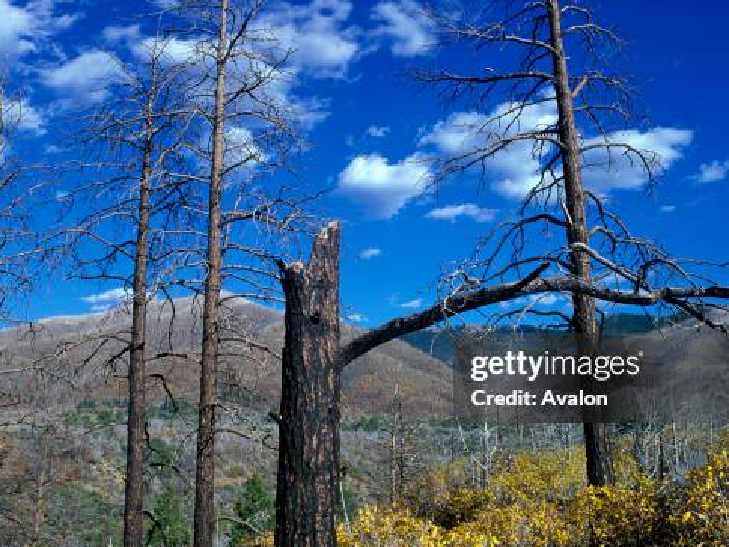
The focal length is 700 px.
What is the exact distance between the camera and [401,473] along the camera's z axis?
39.2 meters

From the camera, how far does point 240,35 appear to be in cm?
1024

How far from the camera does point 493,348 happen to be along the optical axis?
269 inches

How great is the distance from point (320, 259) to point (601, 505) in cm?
524

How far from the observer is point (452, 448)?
70.2m

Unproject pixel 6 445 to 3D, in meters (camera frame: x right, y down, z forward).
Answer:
(-13.21, 6.34, 26.15)

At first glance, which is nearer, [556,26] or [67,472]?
[556,26]

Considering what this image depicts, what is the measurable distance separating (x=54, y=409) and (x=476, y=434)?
6228 cm

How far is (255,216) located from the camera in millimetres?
9831

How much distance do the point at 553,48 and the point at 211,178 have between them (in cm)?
529

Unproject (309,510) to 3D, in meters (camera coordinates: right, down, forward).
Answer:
(-0.34, 1.47, 4.40)

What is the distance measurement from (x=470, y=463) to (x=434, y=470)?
328 cm

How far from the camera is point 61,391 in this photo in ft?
43.5

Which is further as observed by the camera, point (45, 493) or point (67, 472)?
point (67, 472)

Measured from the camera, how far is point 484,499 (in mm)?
20619

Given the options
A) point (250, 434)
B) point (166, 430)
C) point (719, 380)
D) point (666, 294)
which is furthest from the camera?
point (166, 430)

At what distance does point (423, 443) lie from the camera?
72.7m

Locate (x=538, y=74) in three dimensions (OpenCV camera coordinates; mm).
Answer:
(2487, -2841, 9977)

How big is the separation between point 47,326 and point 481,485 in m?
22.5

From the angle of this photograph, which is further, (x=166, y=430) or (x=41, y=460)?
(x=166, y=430)

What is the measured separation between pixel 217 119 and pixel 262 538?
19.4 ft

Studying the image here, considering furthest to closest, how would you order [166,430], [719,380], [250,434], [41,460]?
[166,430] → [719,380] → [41,460] → [250,434]

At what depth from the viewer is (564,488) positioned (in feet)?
88.1
